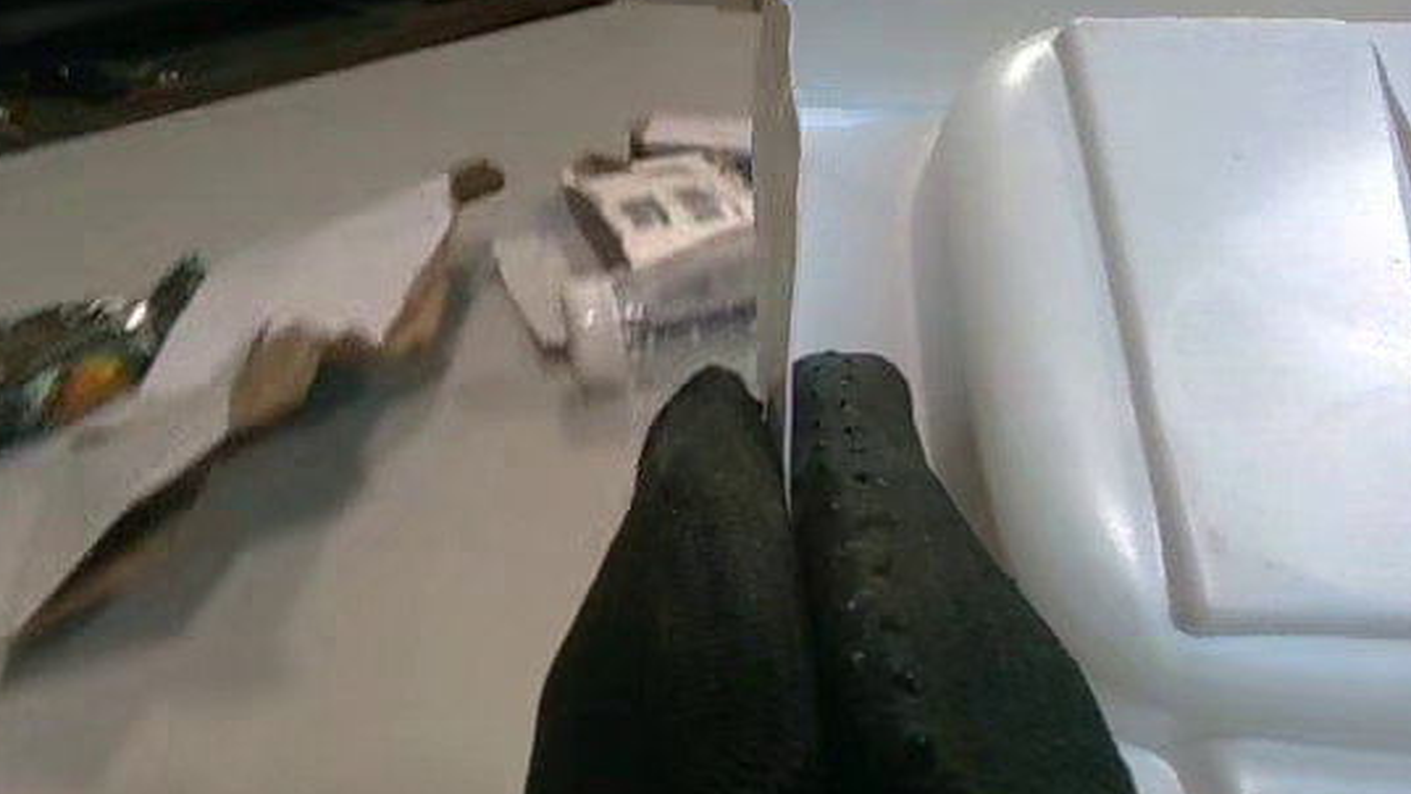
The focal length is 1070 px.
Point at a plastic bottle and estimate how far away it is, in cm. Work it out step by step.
Pixel: (647, 322)
Opposite edges: (652, 267), (677, 366)
Size in pixels = sqrt((677 - 652)^2 + (366 - 267)^2) = 102 px
Physical size ≈ 3.3 cm
Distance from the camera = focal length * physical size / size in pixels = 1070 * 3.3 / 102 = 34.6 cm
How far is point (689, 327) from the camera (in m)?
0.337
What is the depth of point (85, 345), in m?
0.344
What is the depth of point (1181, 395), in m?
0.101
